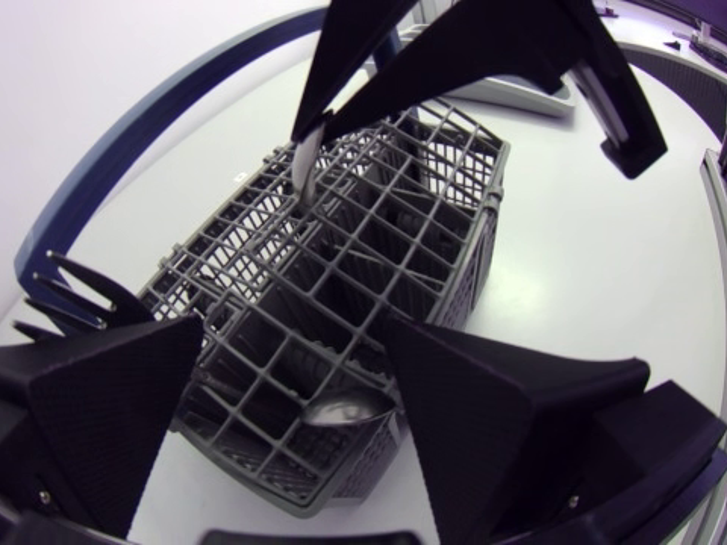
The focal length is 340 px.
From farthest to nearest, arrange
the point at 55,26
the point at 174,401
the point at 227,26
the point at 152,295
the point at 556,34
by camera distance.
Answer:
the point at 227,26 → the point at 55,26 → the point at 152,295 → the point at 174,401 → the point at 556,34

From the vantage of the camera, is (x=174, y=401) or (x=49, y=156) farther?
(x=49, y=156)

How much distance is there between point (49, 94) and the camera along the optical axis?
1.075 ft

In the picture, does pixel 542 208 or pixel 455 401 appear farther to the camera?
pixel 542 208

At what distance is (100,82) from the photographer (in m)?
0.401

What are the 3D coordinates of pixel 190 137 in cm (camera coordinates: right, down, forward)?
(-33.6, -26.7, 57.5)

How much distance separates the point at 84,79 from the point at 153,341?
622 millimetres

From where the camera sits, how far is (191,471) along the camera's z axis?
207mm

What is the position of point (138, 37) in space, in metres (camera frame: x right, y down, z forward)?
(-0.398, -0.435, 0.418)

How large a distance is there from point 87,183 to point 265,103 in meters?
0.613

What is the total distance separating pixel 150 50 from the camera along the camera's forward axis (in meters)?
0.452

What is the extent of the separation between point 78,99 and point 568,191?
0.738m

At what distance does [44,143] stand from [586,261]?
76.3cm

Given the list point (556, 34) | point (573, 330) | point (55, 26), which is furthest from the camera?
point (55, 26)

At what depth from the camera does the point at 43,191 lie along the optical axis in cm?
38.5

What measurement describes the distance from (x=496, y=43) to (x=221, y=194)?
42.5 cm

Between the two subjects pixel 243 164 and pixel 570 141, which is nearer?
pixel 570 141

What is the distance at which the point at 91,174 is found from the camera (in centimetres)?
7.4

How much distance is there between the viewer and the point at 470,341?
7.6cm

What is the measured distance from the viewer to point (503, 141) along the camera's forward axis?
0.189m

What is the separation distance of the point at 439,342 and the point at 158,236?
43.1 centimetres

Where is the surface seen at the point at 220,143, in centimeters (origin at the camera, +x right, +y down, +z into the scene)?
(-24.2, -22.3, 52.3)

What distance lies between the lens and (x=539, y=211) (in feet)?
1.007
